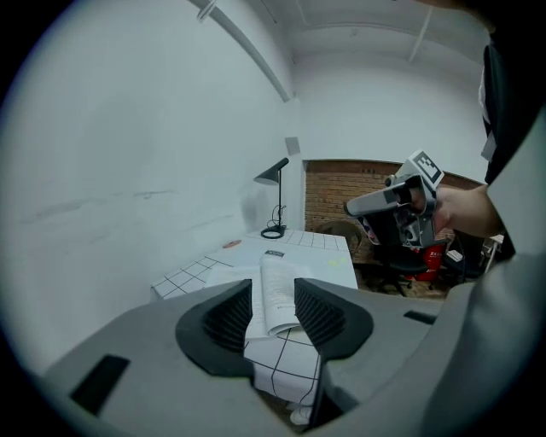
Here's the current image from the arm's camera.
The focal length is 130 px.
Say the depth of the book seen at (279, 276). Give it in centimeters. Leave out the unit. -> 36.2
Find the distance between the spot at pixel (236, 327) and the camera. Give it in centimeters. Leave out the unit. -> 8.0
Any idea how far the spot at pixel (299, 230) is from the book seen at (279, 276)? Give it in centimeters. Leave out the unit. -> 142.2
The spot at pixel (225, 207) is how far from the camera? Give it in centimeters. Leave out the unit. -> 66.1
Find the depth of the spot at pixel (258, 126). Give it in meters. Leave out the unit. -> 0.861
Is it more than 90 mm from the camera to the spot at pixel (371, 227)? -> yes
